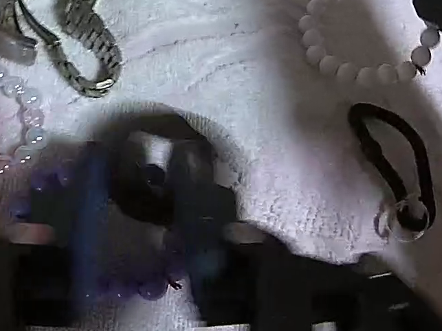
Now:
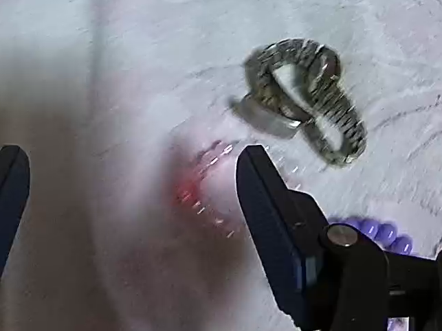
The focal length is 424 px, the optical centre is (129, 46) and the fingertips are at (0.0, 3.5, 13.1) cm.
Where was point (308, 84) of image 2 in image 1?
[66, 6]
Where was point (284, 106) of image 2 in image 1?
[24, 27]
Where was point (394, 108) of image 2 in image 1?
[170, 35]
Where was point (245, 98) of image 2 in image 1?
out of view
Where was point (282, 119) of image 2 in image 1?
[25, 43]
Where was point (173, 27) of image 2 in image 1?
out of view
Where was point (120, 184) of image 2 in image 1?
out of view
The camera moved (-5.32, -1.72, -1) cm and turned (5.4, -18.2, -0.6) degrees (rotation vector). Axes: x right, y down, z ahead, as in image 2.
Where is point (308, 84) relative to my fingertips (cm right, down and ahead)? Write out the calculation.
In image 1: (66, 6)
Lens distortion: too large to triangulate
Estimated depth ≈ 17.8 cm
Right of the camera ≈ 8.0 cm
Down from the camera ≈ 1.7 cm
From the fingertips = (right, down, depth) - fingertips = (8.0, 1.7, 17.8) - (0.0, 3.5, 13.1) = (8.0, -1.8, 4.7) cm
Between the fingers? no
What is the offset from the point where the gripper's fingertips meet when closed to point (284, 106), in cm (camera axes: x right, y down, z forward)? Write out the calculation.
In image 1: (24, 27)
Lens distortion: too large to triangulate
Estimated depth ≈ 16.8 cm
Right of the camera ≈ 6.5 cm
Down from the camera ≈ 2.5 cm
From the fingertips = (right, down, depth) - fingertips = (6.5, 2.5, 16.8) - (0.0, 3.5, 13.1) = (6.5, -1.0, 3.7) cm
Between the fingers? no
